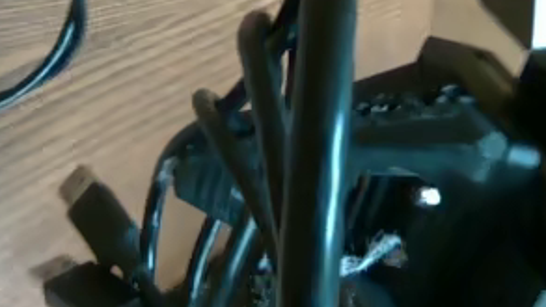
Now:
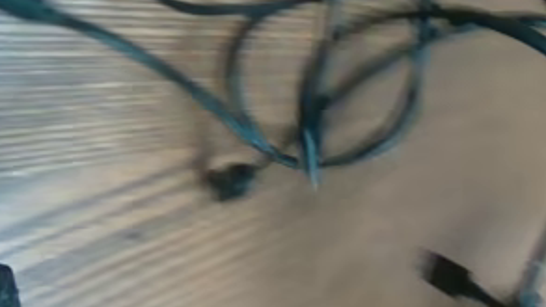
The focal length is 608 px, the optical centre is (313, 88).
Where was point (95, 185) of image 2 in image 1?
out of view
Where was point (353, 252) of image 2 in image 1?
[42, 203]
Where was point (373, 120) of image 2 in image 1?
[31, 48]
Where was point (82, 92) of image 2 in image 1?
out of view
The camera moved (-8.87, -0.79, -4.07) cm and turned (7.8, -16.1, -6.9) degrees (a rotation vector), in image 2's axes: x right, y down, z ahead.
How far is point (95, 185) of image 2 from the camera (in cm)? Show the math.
In image 1: out of view, so can't triangulate
Depth by eye ≈ 26.2 cm
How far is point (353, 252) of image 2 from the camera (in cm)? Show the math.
In image 1: (42, 203)
Lens distortion: small
Corrected for the turn = (42, 203) rotated by (-7.8, 16.1, 6.9) degrees = (207, 256)
Shift in x = 207 − 353 = -146 px
Pixels from centre = 207 − 313 = -106 px
Depth = (focal length × move right − pixels from centre × move ahead) ÷ shift = (608 × (-8.87) − (-106) × (-4.07)) ÷ (-146) = (-5392.96 − 431.42) ÷ (-146) = -5824.38 ÷ (-146) = 39.9 cm
